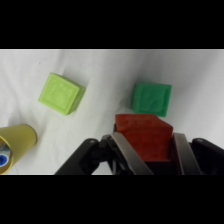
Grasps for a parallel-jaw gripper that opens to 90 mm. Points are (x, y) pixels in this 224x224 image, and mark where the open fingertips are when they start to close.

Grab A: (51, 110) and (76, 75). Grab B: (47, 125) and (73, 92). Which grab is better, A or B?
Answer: A

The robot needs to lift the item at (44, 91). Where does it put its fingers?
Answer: [[57, 112], [73, 74]]

